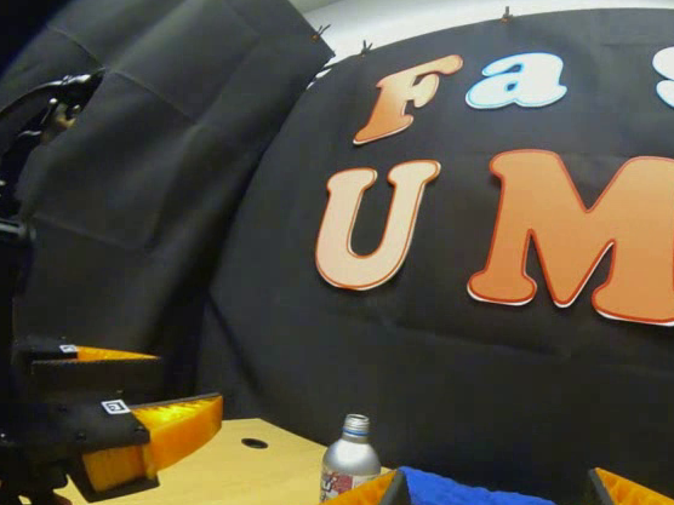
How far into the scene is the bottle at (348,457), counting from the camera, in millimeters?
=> It's about 337 mm away.
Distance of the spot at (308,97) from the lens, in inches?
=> Its depth is about 48.7 in.
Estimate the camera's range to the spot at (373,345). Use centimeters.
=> Somewhere near 70.1 cm.
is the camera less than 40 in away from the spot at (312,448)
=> yes
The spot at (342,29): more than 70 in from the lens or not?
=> no
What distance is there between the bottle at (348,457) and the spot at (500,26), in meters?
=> About 1.131 m.
